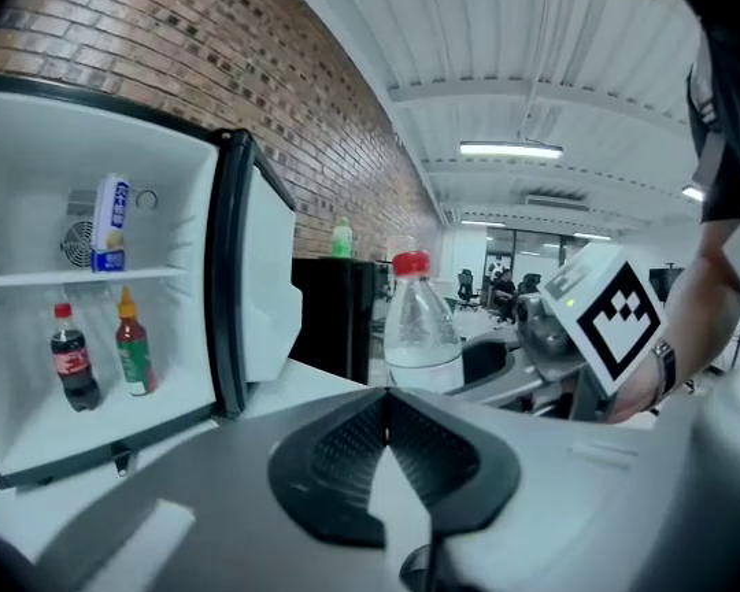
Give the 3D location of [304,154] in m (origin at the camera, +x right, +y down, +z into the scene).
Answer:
(-0.323, -0.684, 0.860)

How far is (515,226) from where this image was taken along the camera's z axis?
13.559 feet

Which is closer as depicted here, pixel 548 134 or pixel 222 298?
pixel 222 298

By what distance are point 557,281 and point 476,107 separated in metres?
2.766

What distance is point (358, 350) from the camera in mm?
778

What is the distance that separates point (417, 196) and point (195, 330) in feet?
10.150

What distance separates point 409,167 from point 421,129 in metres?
0.648

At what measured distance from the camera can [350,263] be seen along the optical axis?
739 mm

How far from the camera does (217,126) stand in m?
0.478

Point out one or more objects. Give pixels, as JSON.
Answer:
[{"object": "cola bottle", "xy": [71, 359]}, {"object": "red-capped sauce bottle", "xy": [133, 348]}, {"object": "blue-and-white bottle", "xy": [107, 224]}]

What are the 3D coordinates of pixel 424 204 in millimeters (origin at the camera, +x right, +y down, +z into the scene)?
(916, -1559, 3264)

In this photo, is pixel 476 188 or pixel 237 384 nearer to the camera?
pixel 237 384

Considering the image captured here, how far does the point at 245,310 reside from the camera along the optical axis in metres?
0.313

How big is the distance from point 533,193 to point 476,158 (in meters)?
1.654

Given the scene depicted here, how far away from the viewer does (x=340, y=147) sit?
1082 millimetres

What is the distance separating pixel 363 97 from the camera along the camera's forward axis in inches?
45.75

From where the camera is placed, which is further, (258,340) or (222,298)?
(258,340)

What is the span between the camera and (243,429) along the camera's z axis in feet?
0.210
